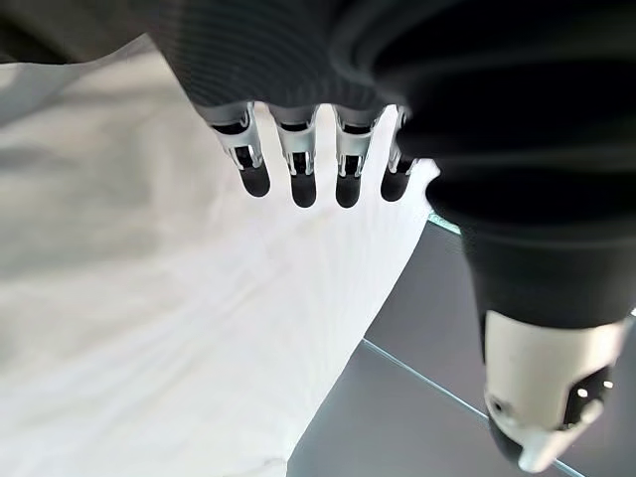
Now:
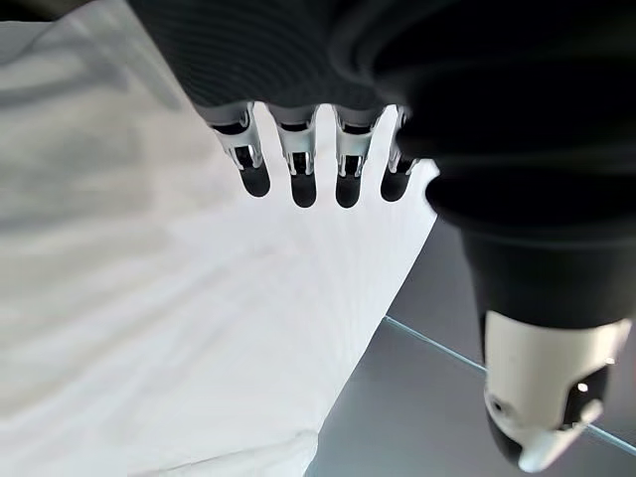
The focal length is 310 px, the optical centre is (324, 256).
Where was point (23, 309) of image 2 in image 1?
[18, 343]
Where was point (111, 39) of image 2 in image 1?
[131, 98]
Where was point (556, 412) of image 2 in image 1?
on the gripper
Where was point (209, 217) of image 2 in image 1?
[204, 254]
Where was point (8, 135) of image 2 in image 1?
[24, 183]
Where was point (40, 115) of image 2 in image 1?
[57, 165]
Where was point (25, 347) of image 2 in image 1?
[15, 379]
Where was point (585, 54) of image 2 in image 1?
on the gripper
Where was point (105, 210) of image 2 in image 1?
[108, 251]
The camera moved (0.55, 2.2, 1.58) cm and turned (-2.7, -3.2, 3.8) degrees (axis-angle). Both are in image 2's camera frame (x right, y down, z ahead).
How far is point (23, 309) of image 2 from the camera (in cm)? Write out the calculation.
Same point in image 1: (18, 343)
Lens distortion: small
With the camera's turn undone = (18, 343) rotated by (2.7, 3.2, -3.8) degrees = (59, 342)
Shift in x = 59 - 23 = 36 px
Pixels from centre = 59 - 324 = -265 px
Depth = (focal length * move right - pixels from centre * move ahead) / shift = (310 * 0.55 - (-265) * 1.58) / 36 = (170.5 - (-418.7)) / 36 = 589.2 / 36 = 16.4 cm
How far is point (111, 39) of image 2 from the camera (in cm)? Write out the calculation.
Same point in image 1: (131, 98)
Lens distortion: small
With the camera's turn undone = (131, 98) rotated by (2.7, 3.2, -3.8) degrees = (140, 97)
Shift in y = 97 - 39 = 58 px
Pixels from centre = 97 - 256 = -159 px
Depth = (focal length * move down - pixels from centre * move ahead) / shift = (310 * 2.2 - (-159) * 1.58) / 58 = (682 - (-251.22)) / 58 = 933.22 / 58 = 16.1 cm
